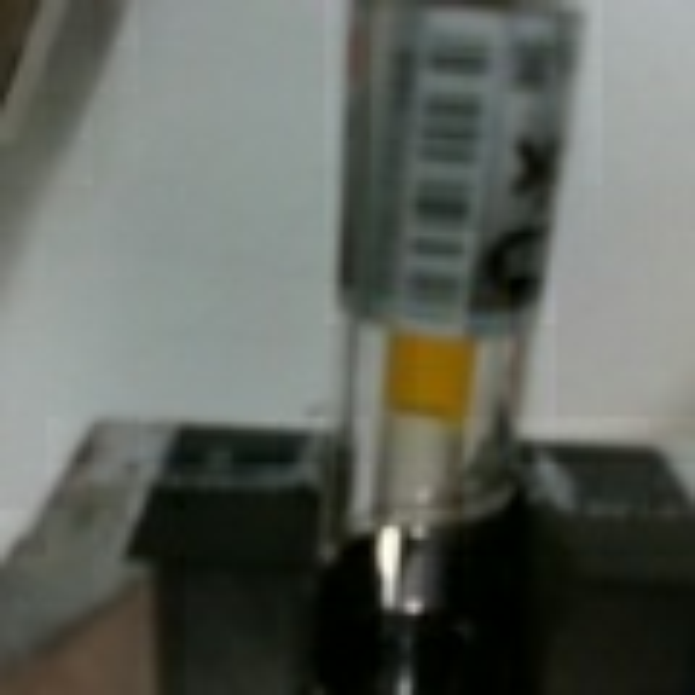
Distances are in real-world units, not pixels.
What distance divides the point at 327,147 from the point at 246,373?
6.6 cm

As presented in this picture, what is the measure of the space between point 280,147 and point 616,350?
0.105m

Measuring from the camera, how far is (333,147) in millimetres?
221

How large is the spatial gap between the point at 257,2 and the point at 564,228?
0.306 ft

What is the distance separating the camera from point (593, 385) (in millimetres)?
244

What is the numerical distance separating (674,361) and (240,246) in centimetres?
12.2

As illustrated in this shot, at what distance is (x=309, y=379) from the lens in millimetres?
245

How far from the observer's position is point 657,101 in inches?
8.44

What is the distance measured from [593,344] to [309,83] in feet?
0.332

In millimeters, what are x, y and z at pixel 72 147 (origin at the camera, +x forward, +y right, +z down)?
(222, -76, -57)

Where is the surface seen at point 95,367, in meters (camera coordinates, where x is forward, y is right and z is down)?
(0.245, -0.078, -0.002)

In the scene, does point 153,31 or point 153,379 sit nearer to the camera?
point 153,31

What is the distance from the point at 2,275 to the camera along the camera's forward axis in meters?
0.235

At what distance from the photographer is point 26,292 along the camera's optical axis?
23.7 centimetres

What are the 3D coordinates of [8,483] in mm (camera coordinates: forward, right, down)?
(259, -107, 32)

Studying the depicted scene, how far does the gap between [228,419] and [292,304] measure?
0.040 metres

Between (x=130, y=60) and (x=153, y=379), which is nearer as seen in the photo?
(x=130, y=60)

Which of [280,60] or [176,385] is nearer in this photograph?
[280,60]

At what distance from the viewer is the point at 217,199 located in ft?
0.742

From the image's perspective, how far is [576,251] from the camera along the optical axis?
0.230 m

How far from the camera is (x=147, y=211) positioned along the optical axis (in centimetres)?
22.8
